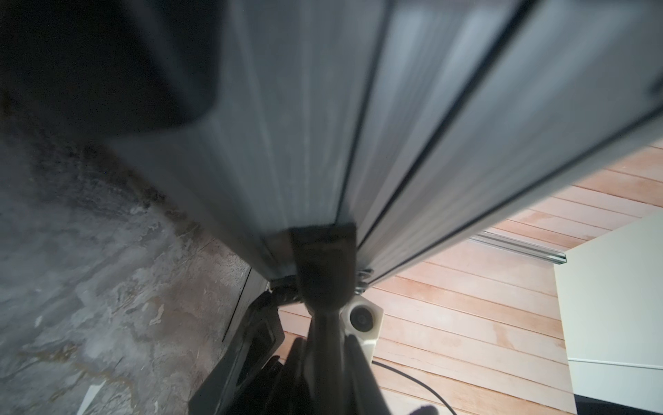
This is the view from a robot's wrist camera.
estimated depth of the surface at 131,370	5.9 inches
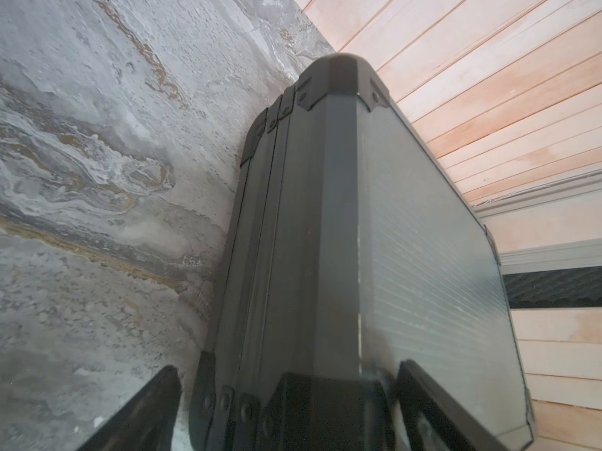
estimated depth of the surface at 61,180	4.6 inches
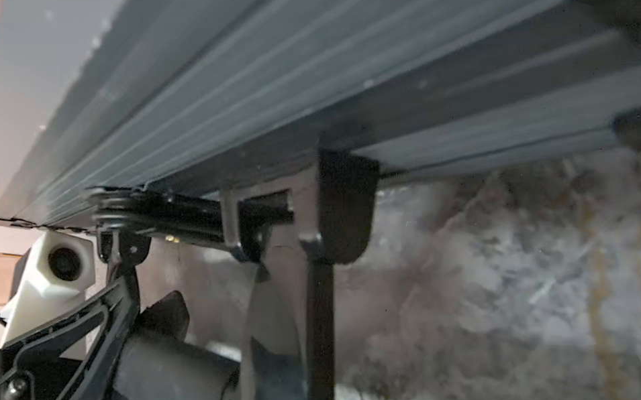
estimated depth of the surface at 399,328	4.9 inches
